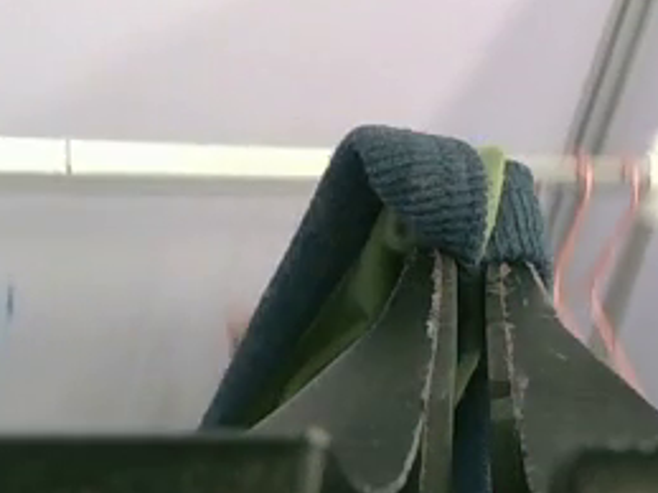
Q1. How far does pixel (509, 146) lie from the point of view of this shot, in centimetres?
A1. about 99.3 centimetres

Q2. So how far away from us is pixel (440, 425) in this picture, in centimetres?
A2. about 8.7 centimetres

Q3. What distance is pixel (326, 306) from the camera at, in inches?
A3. about 6.0 inches

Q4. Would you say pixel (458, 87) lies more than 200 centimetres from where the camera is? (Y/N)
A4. N

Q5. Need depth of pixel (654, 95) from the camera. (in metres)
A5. about 0.978 metres

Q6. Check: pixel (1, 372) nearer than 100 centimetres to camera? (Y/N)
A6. Y

